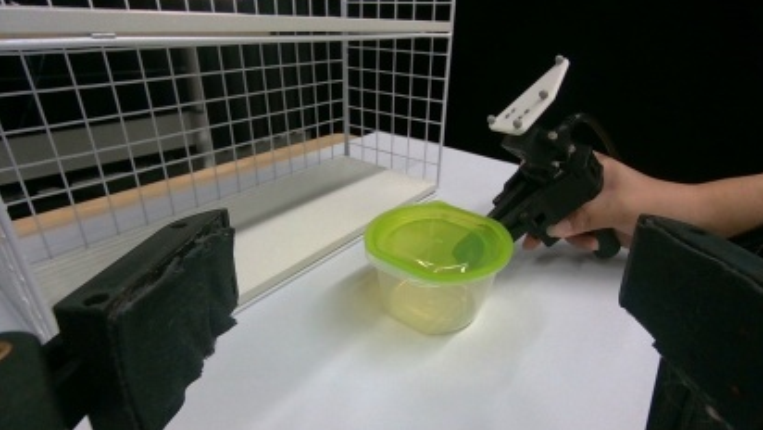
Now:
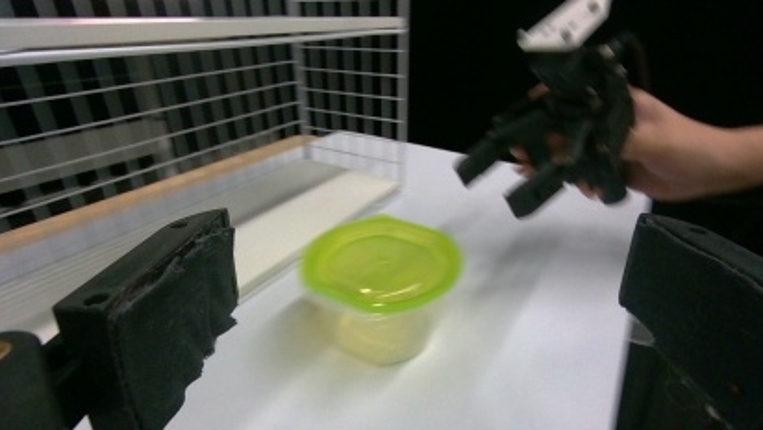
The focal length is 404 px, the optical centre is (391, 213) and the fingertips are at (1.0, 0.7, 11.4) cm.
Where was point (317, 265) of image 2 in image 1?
[379, 240]
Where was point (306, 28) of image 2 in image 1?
[355, 28]
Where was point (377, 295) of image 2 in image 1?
[435, 267]
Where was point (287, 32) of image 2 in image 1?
[337, 31]
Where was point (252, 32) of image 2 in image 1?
[304, 29]
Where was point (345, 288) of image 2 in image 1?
[406, 259]
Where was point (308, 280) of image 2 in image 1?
[372, 251]
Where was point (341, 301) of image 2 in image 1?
[403, 269]
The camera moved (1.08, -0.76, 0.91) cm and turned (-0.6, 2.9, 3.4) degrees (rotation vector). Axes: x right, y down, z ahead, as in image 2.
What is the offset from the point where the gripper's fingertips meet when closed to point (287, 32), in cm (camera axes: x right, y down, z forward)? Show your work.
In image 1: (337, 31)
Lens distortion: small
With the camera's turn undone = (337, 31) rotated by (0.6, -2.9, -3.4) degrees = (305, 28)
Parallax in x = 305 - 287 = 18 px
Pixels from centre = 305 - 391 = -86 px
Depth = (focal length × move right - pixels from centre × move ahead) / parallax = (404 × 1.08 - (-86) × 0.91) / 18 = (436.32 - (-78.26)) / 18 = 514.58 / 18 = 28.6 cm
Right of the camera = (x - centre x) × depth / focal length = (287 - 391) × 28.6 / 404 = -7.4 cm
Down from the camera = (y - centre y) × depth / focal length = (32 - 213) × 28.6 / 404 = -12.8 cm
From the fingertips = (right, down, depth) - fingertips = (-7.4, -12.8, 28.6) - (1.0, 0.7, 11.4) = (-8.4, -13.5, 17.2) cm
Would the fingertips close on that exact spot? no
